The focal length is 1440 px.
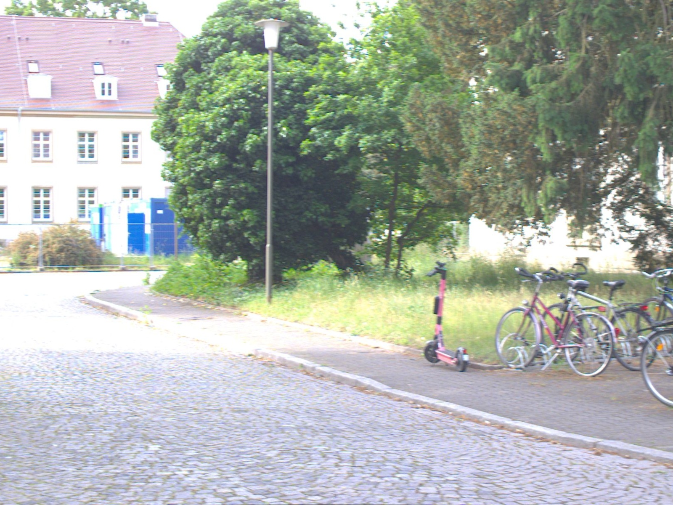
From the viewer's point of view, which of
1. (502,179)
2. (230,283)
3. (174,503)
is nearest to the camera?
(174,503)

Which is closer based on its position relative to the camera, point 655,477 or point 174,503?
point 174,503

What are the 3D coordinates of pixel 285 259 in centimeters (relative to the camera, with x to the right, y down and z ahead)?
(-109, 16, 3064)

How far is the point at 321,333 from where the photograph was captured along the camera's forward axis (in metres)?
22.2

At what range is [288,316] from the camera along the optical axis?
83.0ft

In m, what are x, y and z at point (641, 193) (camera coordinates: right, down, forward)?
(5.30, -1.01, 25.08)

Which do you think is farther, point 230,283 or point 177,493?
point 230,283

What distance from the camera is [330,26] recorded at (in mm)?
32050

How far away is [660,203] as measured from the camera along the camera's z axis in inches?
962

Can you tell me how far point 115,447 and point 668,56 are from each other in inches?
494

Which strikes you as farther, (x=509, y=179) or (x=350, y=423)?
(x=509, y=179)

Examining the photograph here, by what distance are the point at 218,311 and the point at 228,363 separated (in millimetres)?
10367

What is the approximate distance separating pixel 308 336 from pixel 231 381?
6305 millimetres

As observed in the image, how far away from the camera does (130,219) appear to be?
7429 cm

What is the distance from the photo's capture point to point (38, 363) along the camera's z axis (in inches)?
674

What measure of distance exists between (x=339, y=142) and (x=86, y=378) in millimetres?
14153

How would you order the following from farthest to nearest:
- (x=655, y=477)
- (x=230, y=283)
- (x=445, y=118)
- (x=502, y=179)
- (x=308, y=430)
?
(x=230, y=283)
(x=502, y=179)
(x=445, y=118)
(x=308, y=430)
(x=655, y=477)

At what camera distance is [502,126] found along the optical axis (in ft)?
73.2

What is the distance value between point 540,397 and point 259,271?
19.7 m

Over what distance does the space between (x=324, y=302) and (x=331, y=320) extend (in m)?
1.98

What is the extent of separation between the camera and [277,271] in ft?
108

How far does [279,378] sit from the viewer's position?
16.1m

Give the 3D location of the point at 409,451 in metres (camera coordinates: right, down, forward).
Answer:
(0.52, 1.41, 10.29)
